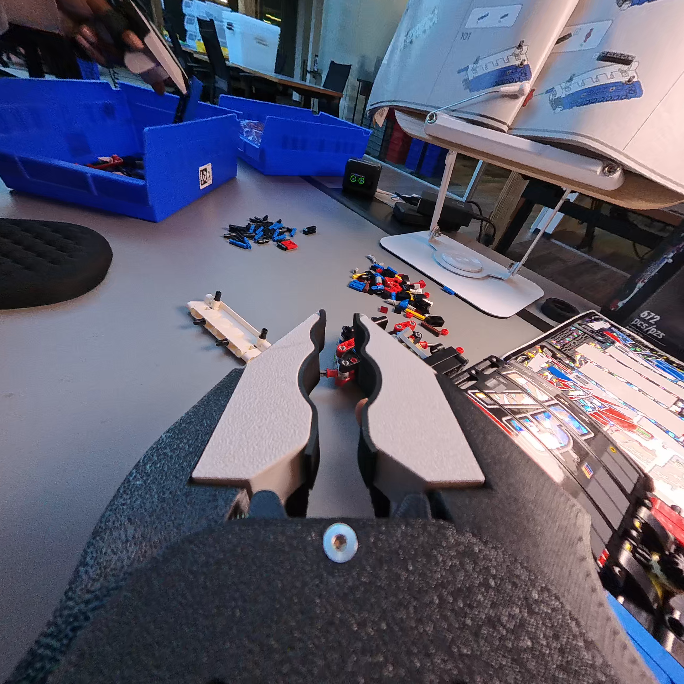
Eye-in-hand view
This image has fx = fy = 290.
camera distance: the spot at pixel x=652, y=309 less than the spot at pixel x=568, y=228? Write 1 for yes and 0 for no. 1
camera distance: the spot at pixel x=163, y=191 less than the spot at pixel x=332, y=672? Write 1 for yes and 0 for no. 0
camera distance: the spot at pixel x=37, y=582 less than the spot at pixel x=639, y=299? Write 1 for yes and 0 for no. 1
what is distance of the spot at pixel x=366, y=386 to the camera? Approximately 110 millimeters.
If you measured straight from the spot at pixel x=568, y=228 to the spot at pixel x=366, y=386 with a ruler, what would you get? Approximately 4323 millimeters.
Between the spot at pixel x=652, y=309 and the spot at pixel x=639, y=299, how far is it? Approximately 21 millimeters.
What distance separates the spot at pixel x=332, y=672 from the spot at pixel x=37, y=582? Approximately 162 millimeters.
